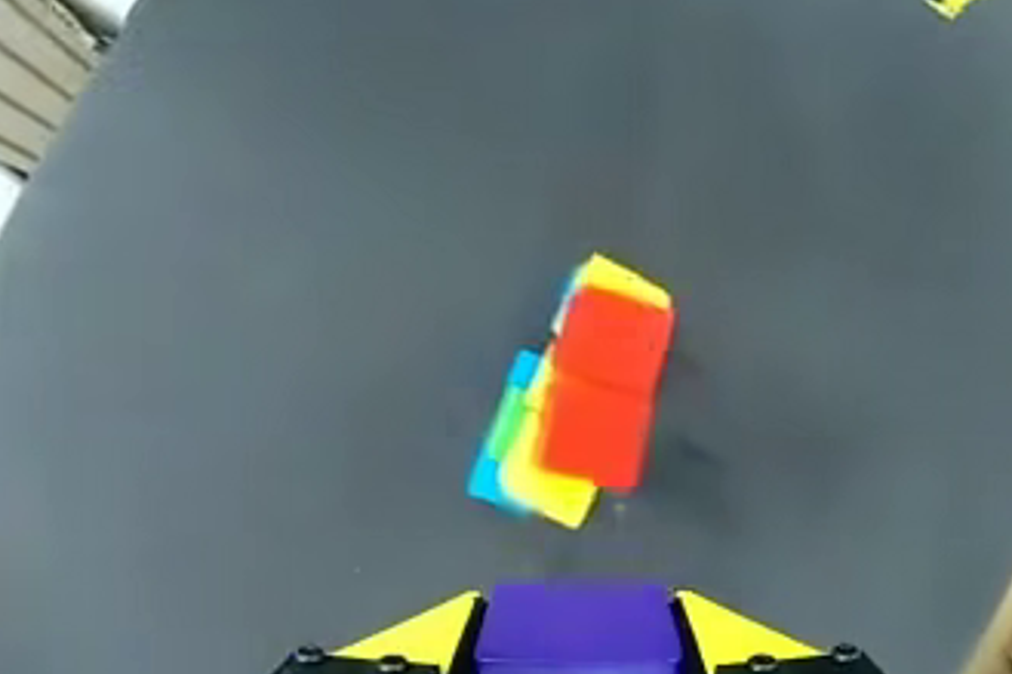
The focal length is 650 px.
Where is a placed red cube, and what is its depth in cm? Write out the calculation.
Pixel: (613, 343)
Edge pixels: (562, 327), (666, 353)
Size in the image = √((666 - 562)² + (353 - 327)²) = 107 px
Physical size ≈ 3.4 cm
Distance from the camera = focal length · physical size / size in the image = 650 · 3.4 / 107 = 20.7 cm
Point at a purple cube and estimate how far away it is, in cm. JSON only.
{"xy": [576, 657], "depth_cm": 7.7}
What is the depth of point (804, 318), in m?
0.342
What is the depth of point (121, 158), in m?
0.275
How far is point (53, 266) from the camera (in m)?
0.267
